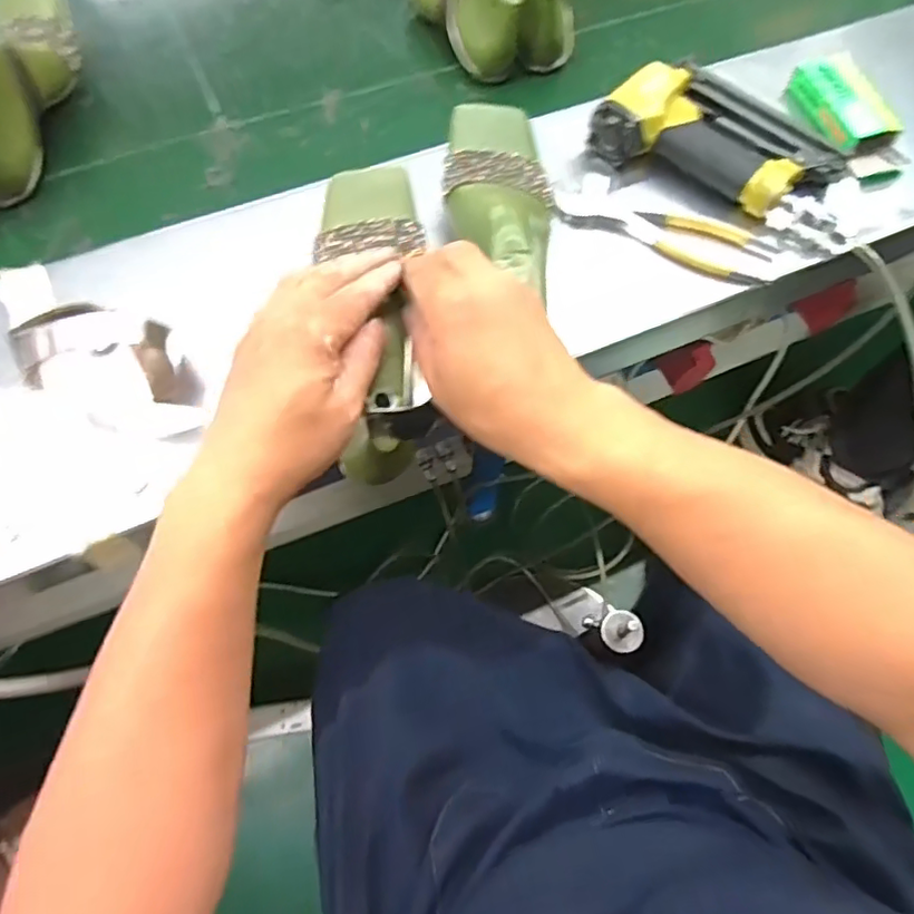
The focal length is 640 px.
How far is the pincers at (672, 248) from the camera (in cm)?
54.1
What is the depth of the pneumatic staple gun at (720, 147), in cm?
57.2
